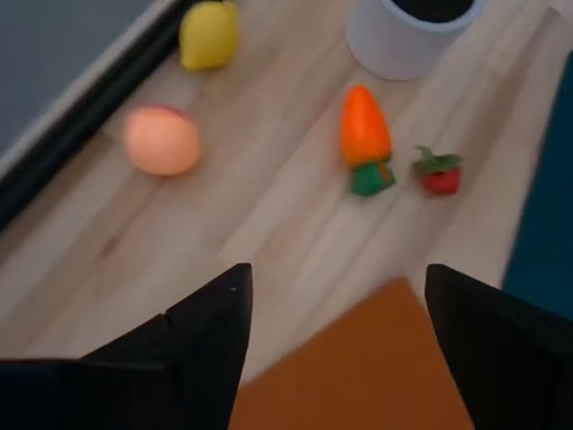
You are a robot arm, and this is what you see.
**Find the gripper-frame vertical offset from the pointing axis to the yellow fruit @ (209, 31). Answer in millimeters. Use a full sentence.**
The TCP, moving up or down in gripper coordinates to center on the yellow fruit @ (209, 31), needs to go 90 millimeters up.

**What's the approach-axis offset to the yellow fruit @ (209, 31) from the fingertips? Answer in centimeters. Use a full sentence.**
The approach depth from the fingertips to the yellow fruit @ (209, 31) is about 23.0 centimeters.

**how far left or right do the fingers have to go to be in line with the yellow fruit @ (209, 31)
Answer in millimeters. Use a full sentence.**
Taken left-right from the claw, the yellow fruit @ (209, 31) is located 85 millimeters left.

